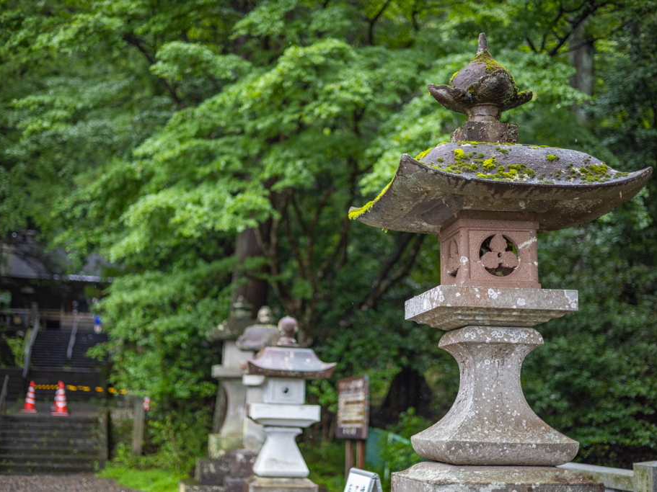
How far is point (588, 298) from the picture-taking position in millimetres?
10707

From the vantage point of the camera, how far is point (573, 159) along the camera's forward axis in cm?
422

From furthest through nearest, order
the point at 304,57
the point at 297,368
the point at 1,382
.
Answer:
1. the point at 1,382
2. the point at 304,57
3. the point at 297,368

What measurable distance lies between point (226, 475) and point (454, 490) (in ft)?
22.6

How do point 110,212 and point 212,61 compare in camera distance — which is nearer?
point 212,61

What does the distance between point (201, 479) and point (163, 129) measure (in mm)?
5926

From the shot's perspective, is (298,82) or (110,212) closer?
(298,82)

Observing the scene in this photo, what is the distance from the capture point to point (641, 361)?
29.3 feet

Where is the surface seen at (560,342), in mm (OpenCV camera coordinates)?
(3442, 1437, 9663)

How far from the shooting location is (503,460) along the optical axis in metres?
3.92

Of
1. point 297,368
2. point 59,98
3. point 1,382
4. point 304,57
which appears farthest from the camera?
point 1,382

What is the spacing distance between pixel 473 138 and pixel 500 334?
4.43 feet

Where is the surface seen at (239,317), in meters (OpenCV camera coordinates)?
(-1.52, 1.22, 11.04)

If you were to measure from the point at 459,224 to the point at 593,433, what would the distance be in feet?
20.0

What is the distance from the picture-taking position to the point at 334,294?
1445cm

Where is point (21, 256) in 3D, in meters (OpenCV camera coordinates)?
(-10.78, 0.38, 22.56)

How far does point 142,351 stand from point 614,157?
10.4m

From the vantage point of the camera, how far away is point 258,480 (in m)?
7.02

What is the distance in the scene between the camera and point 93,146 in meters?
12.6

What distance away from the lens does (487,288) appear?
161 inches

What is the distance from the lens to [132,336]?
42.4 feet

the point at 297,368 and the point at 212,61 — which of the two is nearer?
the point at 297,368

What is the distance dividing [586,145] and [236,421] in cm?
697
